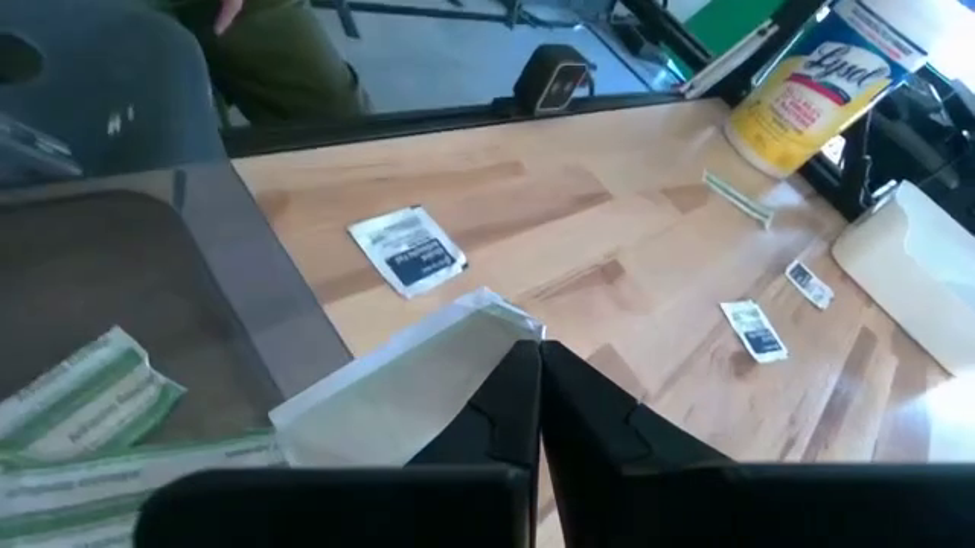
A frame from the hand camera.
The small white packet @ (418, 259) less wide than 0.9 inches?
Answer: no
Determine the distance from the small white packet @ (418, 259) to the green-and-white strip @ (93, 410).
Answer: 6.2 inches
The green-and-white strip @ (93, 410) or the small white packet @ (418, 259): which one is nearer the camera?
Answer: the green-and-white strip
